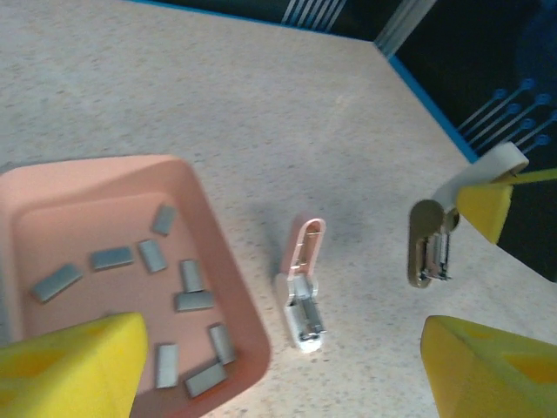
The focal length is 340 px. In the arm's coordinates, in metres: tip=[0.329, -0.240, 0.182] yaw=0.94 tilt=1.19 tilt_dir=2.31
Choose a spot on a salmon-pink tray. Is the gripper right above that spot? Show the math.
Salmon-pink tray: pixel (235, 287)
Spot straight below the gripper: (164, 409)
Gap right in the image ≈ 0.028 m
Gap up in the image ≈ 0.075 m
Image right, in the arm's axes = (cos(yaw), sin(yaw)) = (cos(0.94), sin(0.94)) = (0.590, 0.808)
Image up, in the arm's axes = (-sin(yaw), cos(yaw)) = (-0.808, 0.590)
Move = gap right * image right + gap up * image up = 0.028 * (0.590, 0.808) + 0.075 * (-0.808, 0.590) = (-0.044, 0.067) m
New position = tip + move = (0.329, -0.240) + (-0.044, 0.067) = (0.285, -0.173) m
Distance to move = sqrt((-0.044)^2 + 0.067^2) = 0.080 m
Lined up (within 0.02 m)? 0.080 >= 0.02, so no
